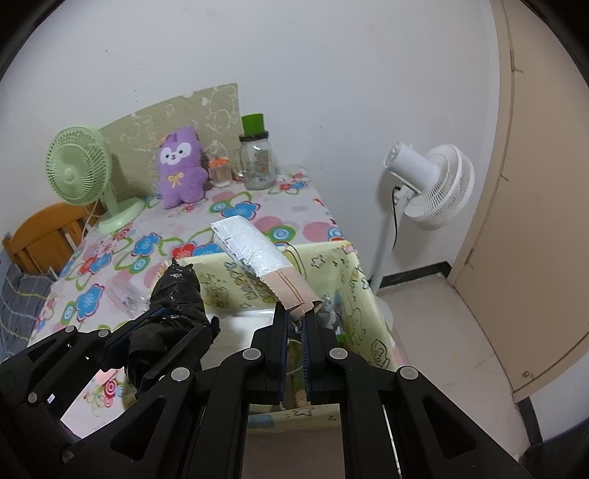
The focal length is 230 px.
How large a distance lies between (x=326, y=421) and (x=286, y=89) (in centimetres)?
67.9

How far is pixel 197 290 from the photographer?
157 mm

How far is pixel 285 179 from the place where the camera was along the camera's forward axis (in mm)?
582

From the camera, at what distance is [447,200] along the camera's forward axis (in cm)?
47.5

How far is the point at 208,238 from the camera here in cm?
40.4

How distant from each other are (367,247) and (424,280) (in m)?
0.565

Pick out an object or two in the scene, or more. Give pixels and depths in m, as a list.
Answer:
- bin (353, 294): 0.188 m
- silver foil-wrapped roll (250, 251): 0.129 m
- white fan (427, 184): 0.543 m

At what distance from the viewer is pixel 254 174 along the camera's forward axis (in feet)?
1.684

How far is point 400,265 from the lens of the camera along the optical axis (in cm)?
106.0

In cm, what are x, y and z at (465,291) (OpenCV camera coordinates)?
(97.4, 21.7, 99.5)

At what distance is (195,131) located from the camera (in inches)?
21.13

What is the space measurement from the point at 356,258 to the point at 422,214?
49.1 cm

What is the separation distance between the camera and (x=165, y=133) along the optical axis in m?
0.517

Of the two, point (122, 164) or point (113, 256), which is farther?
point (122, 164)

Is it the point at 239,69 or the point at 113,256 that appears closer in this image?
the point at 113,256

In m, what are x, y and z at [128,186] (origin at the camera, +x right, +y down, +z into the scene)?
(-0.542, -0.217, 0.581)

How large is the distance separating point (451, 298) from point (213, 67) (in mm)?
1500

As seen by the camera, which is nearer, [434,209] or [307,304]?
[307,304]
